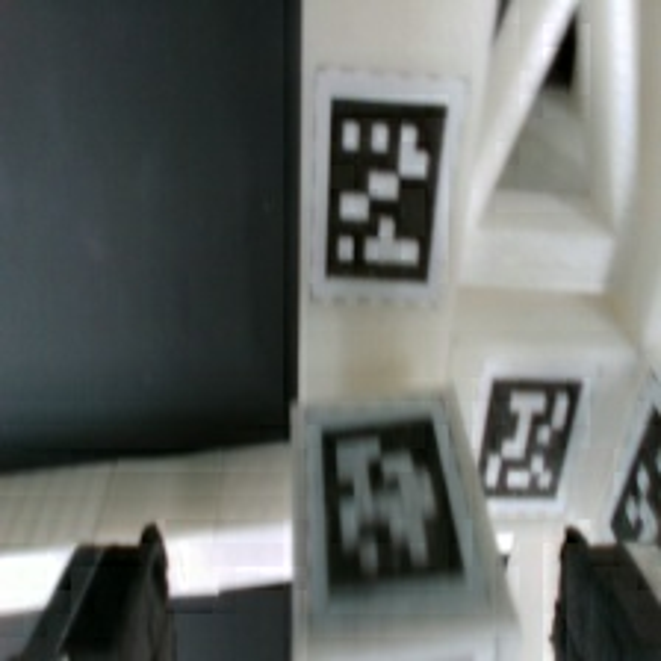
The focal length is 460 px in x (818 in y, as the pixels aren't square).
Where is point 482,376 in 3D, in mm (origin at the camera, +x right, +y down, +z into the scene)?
(31, 6, 98)

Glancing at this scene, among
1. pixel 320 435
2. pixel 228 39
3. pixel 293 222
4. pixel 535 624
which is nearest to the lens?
pixel 320 435

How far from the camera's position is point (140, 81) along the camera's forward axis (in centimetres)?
17.6

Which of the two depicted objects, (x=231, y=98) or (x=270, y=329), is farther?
(x=270, y=329)

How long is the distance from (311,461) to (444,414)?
2.5 cm

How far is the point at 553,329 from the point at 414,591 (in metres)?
0.050

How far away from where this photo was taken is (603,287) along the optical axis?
101mm

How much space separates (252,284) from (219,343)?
0.078 feet

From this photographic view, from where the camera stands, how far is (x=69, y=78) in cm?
17.5

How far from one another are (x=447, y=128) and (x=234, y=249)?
13.5 centimetres

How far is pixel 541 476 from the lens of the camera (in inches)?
4.26

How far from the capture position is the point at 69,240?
7.69 inches

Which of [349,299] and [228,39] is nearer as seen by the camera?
[349,299]

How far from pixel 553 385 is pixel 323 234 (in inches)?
2.11

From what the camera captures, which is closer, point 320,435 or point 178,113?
point 320,435

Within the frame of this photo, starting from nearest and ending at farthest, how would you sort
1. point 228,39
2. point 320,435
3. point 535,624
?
point 320,435 < point 535,624 < point 228,39

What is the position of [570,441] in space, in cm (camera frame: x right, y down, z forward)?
(5.3, 1.5, 10.5)

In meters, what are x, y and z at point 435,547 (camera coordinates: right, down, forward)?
(0.016, 0.019, 0.073)

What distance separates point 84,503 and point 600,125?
8.88 inches

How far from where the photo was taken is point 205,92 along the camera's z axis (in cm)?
17.8

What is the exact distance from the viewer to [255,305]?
0.208 m

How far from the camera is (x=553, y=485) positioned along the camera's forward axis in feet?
0.358

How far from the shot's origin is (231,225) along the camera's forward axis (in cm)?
19.6
